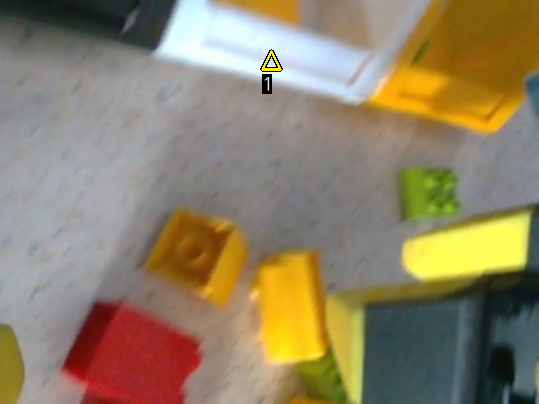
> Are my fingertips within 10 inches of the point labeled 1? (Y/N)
Y
